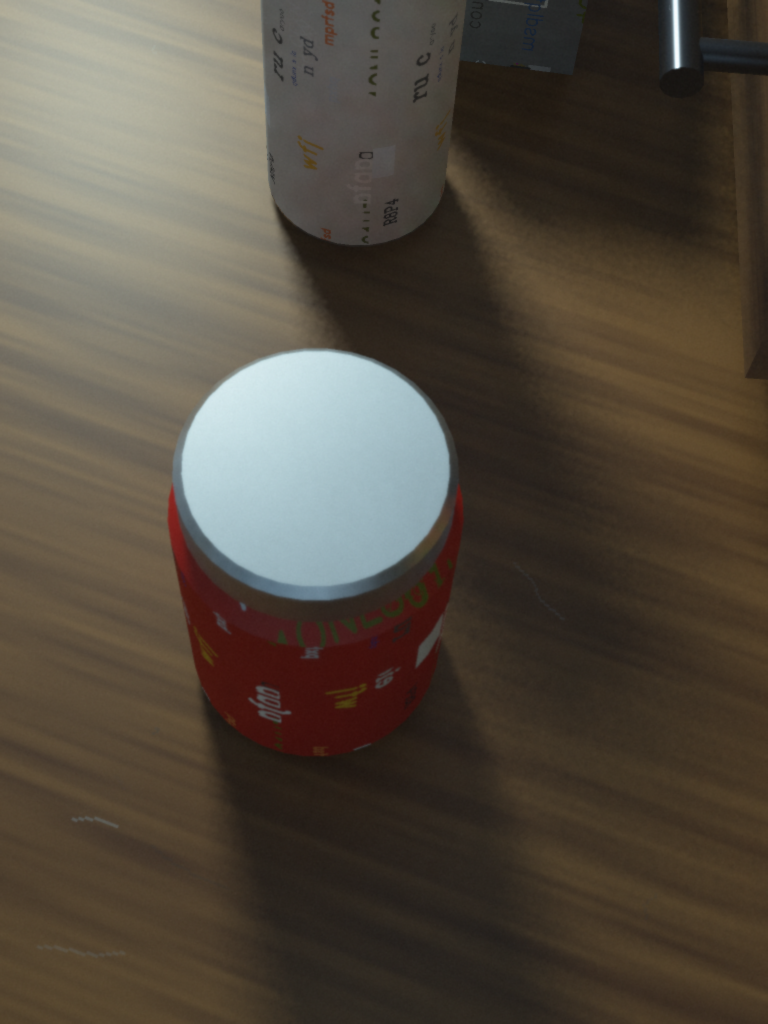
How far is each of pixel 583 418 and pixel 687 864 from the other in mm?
126

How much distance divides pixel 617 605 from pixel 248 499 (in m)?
0.136

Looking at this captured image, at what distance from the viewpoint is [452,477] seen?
303 millimetres

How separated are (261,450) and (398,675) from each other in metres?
0.066

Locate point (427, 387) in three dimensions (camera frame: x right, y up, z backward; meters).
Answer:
(0.012, 0.035, -0.427)

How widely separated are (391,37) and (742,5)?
13.8 centimetres

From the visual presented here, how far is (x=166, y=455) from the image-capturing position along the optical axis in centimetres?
41.3

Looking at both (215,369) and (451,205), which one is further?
(451,205)

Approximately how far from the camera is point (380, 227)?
43.6 centimetres

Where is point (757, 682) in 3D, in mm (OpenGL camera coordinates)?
(96, -44, -390)

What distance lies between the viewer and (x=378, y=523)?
11.71 inches

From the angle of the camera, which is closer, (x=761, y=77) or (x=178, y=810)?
(x=178, y=810)

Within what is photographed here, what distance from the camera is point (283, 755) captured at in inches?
14.83

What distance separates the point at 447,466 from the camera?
0.997ft

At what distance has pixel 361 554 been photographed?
0.294m

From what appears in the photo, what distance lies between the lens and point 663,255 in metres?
0.451

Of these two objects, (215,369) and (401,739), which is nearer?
(401,739)
